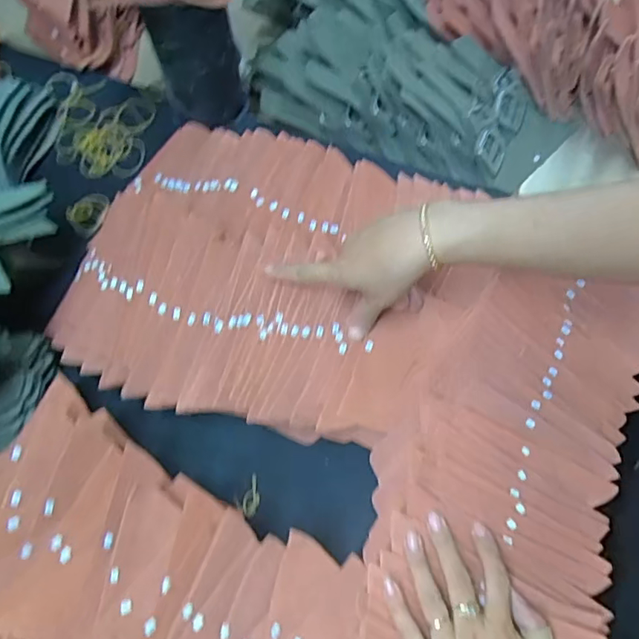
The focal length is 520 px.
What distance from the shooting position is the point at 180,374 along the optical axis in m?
0.475

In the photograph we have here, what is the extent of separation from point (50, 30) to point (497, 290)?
2.231ft

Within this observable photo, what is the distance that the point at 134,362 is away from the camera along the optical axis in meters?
0.482

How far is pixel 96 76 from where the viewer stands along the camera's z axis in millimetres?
679

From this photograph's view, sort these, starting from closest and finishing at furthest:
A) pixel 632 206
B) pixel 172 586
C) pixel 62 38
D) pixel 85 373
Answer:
pixel 632 206
pixel 172 586
pixel 85 373
pixel 62 38

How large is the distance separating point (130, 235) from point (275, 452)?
0.255m

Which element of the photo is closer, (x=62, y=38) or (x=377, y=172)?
(x=377, y=172)

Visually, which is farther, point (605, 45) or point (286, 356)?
point (605, 45)

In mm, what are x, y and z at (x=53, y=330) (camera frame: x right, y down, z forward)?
(-270, 11, 533)

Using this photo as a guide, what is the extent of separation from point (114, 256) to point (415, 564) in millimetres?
397

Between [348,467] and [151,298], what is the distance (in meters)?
0.244

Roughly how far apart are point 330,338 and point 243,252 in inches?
4.49

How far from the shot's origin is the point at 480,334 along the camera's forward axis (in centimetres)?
44.0

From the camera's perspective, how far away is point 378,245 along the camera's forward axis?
399 millimetres

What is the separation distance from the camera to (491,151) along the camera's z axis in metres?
0.605

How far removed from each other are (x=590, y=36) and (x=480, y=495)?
20.89 inches

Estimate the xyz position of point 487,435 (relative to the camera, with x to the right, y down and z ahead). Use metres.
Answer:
(0.138, 0.096, 0.431)

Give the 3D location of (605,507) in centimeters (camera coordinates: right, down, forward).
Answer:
(24.4, 16.1, 44.7)

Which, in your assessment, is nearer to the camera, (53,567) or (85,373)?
(53,567)

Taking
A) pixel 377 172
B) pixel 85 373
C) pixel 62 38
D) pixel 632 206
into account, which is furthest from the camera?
pixel 62 38

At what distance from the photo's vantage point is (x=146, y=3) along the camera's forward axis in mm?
504

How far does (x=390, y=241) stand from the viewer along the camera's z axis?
1.288 ft

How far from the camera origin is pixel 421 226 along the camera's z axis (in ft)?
1.252
